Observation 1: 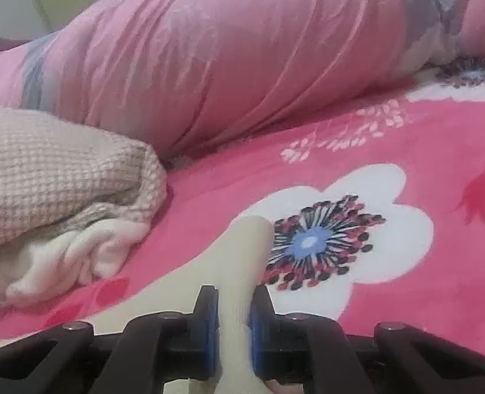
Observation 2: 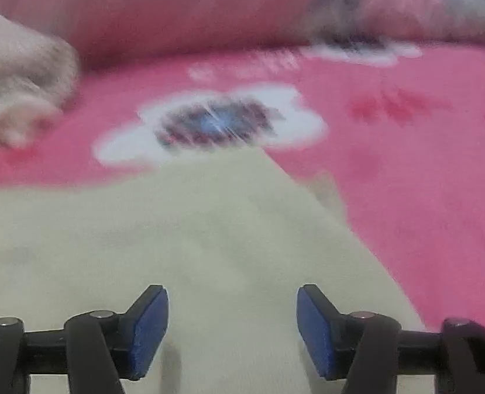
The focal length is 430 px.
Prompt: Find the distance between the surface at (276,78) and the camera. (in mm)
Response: Roughly 618 mm from the viewpoint.

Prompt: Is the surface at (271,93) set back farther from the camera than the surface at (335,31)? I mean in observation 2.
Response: No

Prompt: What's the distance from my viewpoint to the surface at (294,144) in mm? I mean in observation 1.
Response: Approximately 617 mm.

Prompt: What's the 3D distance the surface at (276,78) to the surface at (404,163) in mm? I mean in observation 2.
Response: Looks like 298 mm.

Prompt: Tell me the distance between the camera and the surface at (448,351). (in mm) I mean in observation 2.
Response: The depth is 75 mm.

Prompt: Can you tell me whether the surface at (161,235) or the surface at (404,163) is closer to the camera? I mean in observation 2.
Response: That's the surface at (161,235).

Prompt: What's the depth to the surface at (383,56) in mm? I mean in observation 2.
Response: 707 mm or so.

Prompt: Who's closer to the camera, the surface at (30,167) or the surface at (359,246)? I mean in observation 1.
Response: The surface at (359,246) is closer to the camera.

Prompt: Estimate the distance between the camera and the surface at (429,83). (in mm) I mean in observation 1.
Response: The camera is 640 mm from the surface at (429,83).

